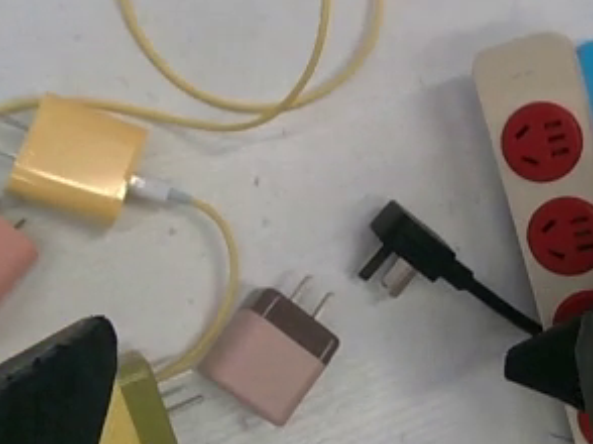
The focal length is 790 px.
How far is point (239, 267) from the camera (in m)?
0.346
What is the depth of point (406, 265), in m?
0.376
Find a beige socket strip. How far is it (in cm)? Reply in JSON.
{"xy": [525, 71], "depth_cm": 37.4}
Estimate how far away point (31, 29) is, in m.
0.323
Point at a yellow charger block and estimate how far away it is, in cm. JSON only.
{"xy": [77, 162], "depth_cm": 29.8}
